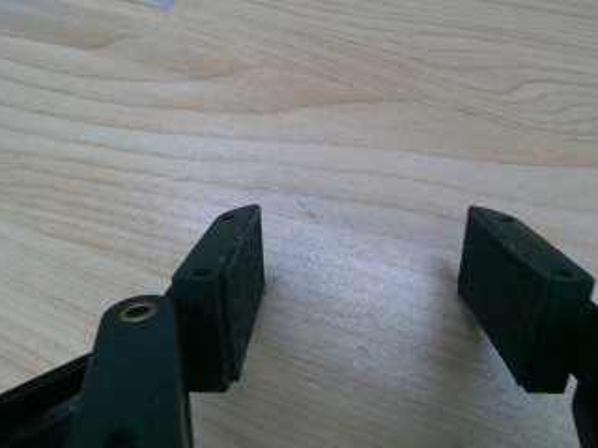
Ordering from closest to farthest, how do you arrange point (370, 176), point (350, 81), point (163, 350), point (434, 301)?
point (163, 350)
point (434, 301)
point (370, 176)
point (350, 81)

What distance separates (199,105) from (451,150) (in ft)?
0.29

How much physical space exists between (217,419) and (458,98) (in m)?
0.12

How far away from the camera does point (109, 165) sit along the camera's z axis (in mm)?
134

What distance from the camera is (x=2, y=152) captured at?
139 mm

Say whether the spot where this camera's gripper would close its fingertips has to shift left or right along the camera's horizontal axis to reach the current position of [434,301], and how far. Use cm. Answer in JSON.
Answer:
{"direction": "right", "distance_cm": 1.9}

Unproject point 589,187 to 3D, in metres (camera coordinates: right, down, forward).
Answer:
(0.091, -0.011, 0.119)

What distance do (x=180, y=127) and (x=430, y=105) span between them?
86mm

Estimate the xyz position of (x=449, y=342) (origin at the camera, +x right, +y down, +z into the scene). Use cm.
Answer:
(3.8, 3.0, 10.0)

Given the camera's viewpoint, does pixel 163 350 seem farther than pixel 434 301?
No

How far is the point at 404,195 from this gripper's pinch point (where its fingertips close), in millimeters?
24

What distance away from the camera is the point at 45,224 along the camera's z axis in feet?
0.41

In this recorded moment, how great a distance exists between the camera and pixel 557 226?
0.373 ft

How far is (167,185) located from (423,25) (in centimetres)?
11.7

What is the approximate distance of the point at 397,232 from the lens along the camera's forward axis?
0.380 feet

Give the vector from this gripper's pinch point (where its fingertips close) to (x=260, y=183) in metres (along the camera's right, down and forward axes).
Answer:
(-0.029, -0.019, 0.015)

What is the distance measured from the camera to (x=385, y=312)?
0.345 feet

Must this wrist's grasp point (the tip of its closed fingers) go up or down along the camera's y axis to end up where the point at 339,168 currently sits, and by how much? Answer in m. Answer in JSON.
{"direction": "up", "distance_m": 0.024}

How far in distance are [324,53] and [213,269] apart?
0.11m

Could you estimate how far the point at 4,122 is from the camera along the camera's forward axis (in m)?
0.14

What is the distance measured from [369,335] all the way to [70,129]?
0.12 m

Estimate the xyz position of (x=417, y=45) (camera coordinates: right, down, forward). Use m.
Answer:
(0.046, -0.069, 0.153)

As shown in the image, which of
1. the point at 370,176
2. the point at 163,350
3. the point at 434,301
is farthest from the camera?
the point at 370,176

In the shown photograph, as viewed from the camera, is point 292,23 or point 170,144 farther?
point 292,23

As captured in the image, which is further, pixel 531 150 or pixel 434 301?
pixel 531 150

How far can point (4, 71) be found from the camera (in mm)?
157

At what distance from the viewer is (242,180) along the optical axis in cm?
12.8
